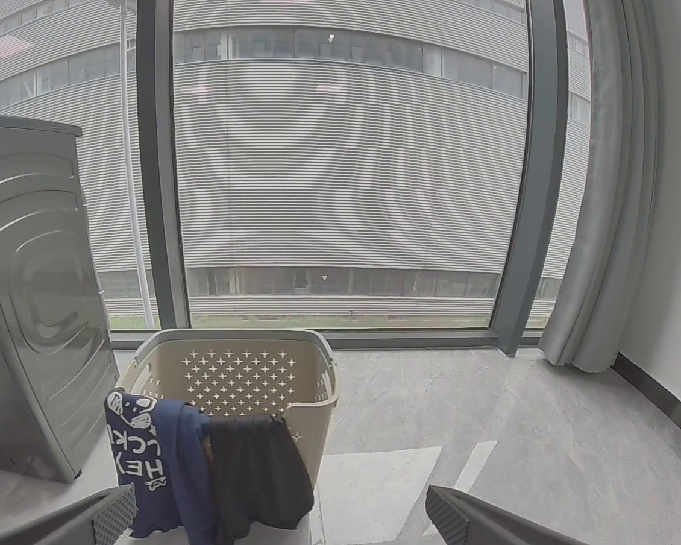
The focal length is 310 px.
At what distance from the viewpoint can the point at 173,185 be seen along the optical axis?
40.23 inches

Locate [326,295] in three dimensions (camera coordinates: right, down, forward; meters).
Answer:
(-0.055, 0.092, 1.309)

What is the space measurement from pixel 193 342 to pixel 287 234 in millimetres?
668

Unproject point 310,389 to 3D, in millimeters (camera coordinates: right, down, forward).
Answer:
(-62, 257, 660)

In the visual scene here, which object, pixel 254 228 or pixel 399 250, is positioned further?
pixel 399 250

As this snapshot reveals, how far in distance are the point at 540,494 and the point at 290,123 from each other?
137.9cm

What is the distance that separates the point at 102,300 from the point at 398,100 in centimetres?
121.7

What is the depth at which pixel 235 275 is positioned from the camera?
1200mm

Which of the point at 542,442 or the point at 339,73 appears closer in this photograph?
the point at 542,442

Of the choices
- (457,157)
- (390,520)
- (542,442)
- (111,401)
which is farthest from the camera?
(457,157)

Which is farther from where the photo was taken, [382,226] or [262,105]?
[382,226]

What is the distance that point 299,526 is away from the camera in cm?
52.0

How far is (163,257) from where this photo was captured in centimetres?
96.3

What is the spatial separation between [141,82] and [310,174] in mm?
651

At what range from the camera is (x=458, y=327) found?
150.4cm

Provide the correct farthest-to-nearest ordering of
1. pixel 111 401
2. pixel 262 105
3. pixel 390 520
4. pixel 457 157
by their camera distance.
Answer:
pixel 457 157 → pixel 262 105 → pixel 390 520 → pixel 111 401

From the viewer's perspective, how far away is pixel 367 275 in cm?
132.2

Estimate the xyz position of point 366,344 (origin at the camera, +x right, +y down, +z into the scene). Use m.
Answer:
(0.116, 0.301, 1.321)

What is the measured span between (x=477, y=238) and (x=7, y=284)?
1574 mm

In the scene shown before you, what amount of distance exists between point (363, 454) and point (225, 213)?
0.94 metres

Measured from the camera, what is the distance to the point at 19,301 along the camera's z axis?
39.5 centimetres

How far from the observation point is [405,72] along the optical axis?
1125 millimetres

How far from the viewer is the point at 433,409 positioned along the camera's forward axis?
972mm
